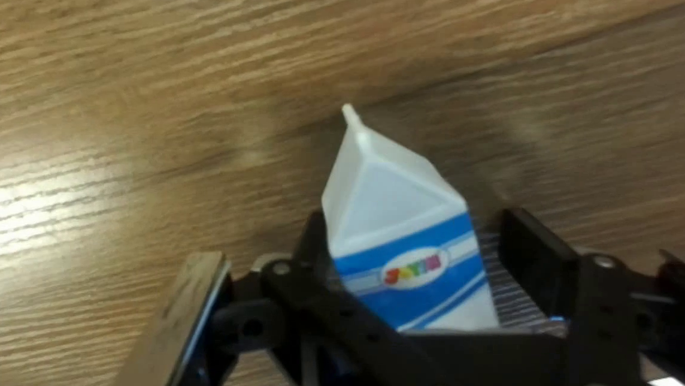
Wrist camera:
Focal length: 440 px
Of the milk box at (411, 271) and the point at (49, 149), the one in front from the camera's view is the milk box at (411, 271).
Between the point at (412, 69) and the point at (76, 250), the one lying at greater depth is the point at (76, 250).
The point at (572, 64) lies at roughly 0.14 m from the camera.
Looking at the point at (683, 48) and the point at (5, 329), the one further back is the point at (5, 329).
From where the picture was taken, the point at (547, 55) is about 0.13 m away.
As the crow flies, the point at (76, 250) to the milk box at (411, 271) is 0.13 m.
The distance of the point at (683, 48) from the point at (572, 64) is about 0.03 m.
